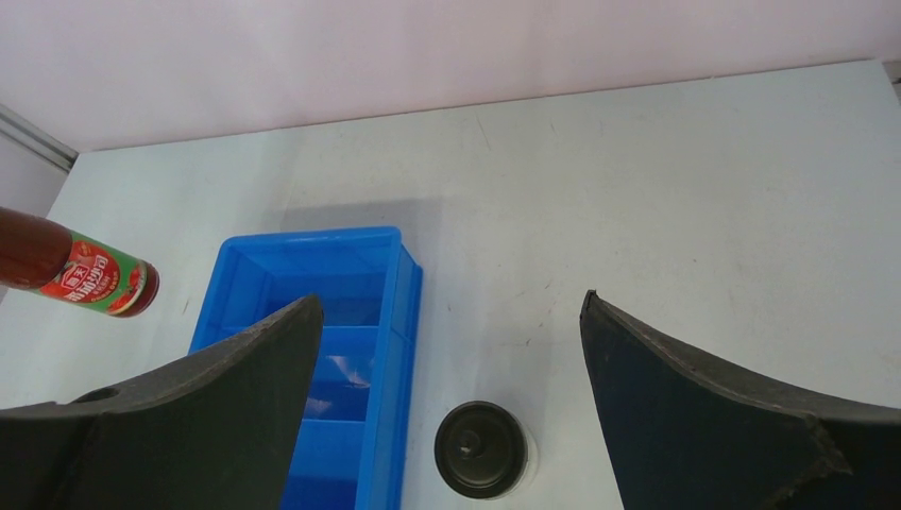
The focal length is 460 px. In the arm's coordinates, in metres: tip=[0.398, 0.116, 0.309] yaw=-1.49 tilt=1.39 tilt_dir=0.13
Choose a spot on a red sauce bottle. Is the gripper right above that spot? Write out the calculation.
Red sauce bottle: pixel (57, 265)
Spot straight below the gripper: (535, 427)
Gap right in the picture ~ -0.310 m
Gap up in the picture ~ 0.090 m
Picture right, in the arm's axes = (cos(yaw), sin(yaw)) = (cos(-1.49), sin(-1.49)) = (0.081, -0.997)
Picture up, in the arm's axes = (-sin(yaw), cos(yaw)) = (0.997, 0.081)
Move = gap right * picture right + gap up * picture up = -0.310 * (0.081, -0.997) + 0.090 * (0.997, 0.081) = (0.065, 0.316) m
Goal = tip + move = (0.398, 0.116) + (0.065, 0.316) = (0.463, 0.432) m
Length of the move = sqrt(0.065**2 + 0.316**2) = 0.323 m
Lined up (within 0.02 m)? 0.323 >= 0.02, so no
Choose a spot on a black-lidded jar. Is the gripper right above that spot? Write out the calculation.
Black-lidded jar: pixel (486, 452)
Spot straight below the gripper: (535, 427)
Gap right in the picture ~ -0.024 m
Gap up in the picture ~ -0.028 m
Picture right, in the arm's axes = (cos(yaw), sin(yaw)) = (cos(-1.49), sin(-1.49)) = (0.081, -0.997)
Picture up, in the arm's axes = (-sin(yaw), cos(yaw)) = (0.997, 0.081)
Move = gap right * picture right + gap up * picture up = -0.024 * (0.081, -0.997) + (-0.028) * (0.997, 0.081) = (-0.030, 0.022) m
Goal = tip + move = (0.398, 0.116) + (-0.030, 0.022) = (0.368, 0.138) m
Length of the move = sqrt((-0.030)**2 + 0.022**2) = 0.037 m
Lined up (within 0.02 m)? 0.037 >= 0.02, so no
